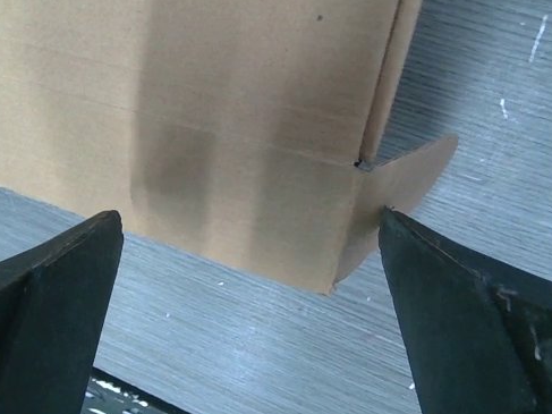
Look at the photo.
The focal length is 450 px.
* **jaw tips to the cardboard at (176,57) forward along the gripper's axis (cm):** 2.7
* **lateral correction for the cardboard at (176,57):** left
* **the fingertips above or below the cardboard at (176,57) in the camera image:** below
